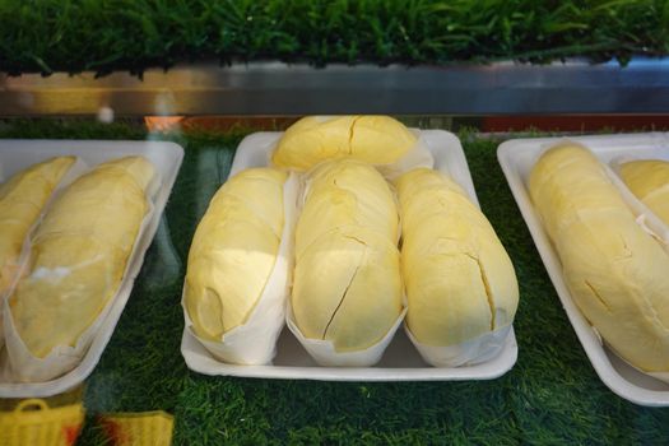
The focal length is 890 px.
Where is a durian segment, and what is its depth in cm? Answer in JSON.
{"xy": [80, 254], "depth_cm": 61.6}
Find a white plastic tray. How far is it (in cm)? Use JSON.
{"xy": [400, 344], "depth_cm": 62.3}
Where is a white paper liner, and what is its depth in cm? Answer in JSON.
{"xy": [268, 303], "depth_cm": 59.6}
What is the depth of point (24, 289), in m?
0.596
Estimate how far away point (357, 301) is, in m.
0.579
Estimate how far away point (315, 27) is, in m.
0.489
